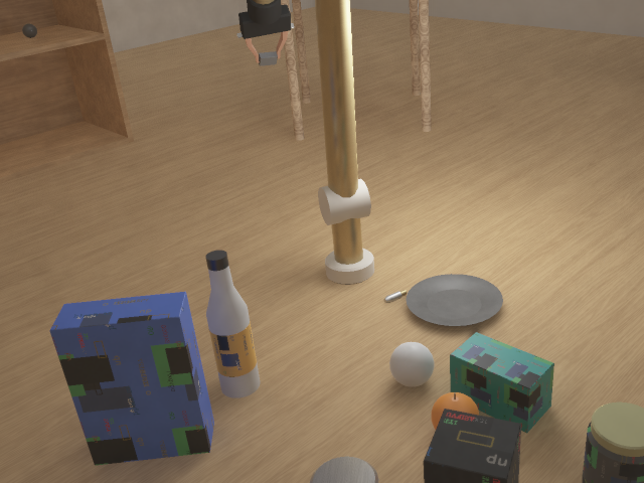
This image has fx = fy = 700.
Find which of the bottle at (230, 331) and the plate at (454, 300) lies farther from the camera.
plate
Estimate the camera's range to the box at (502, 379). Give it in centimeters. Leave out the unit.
93.2
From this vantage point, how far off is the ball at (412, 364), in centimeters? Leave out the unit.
101.3
